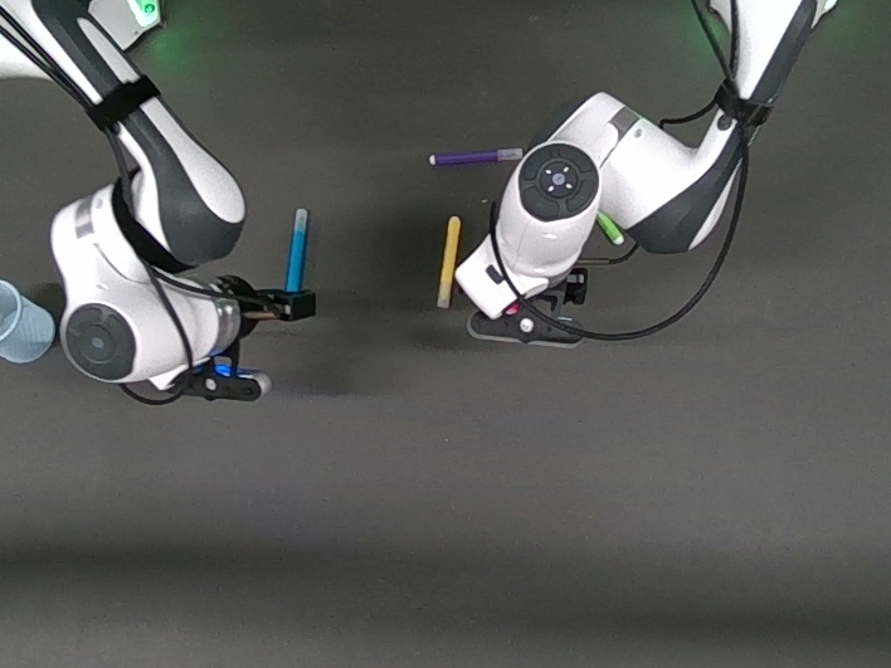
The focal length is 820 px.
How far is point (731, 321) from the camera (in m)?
1.078
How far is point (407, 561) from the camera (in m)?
0.995
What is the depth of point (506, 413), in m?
1.053
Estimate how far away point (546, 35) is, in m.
1.241
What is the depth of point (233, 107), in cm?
122.6
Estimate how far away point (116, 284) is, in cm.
71.1
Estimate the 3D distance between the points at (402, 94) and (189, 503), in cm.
64.2
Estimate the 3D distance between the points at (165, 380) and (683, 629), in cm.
65.4
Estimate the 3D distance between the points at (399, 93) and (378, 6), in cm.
15.9
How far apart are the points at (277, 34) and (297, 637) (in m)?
0.860
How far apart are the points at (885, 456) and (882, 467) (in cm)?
1.5
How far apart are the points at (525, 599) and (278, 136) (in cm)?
72.0
